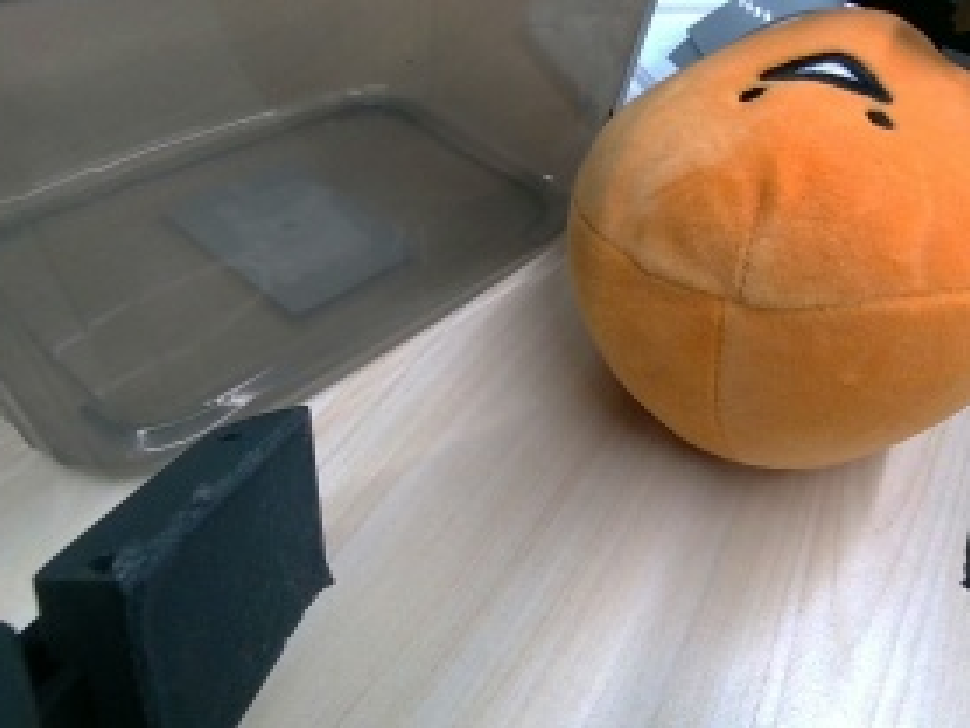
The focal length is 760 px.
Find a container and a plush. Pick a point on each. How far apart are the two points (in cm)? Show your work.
Container: pixel (190, 201), depth ≈ 14.6 cm
Plush: pixel (824, 257), depth ≈ 14.5 cm
Offset in the image plane ≈ 12.2 cm
Depth offset = 14.6 - 14.5 = 0.1 cm
Distance = √(offset in the image plane² + depth offset²) = √(12.2² + 0.1²) = 12.2 cm
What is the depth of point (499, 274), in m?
0.25
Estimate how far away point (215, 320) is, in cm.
16.9
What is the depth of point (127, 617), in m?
0.06
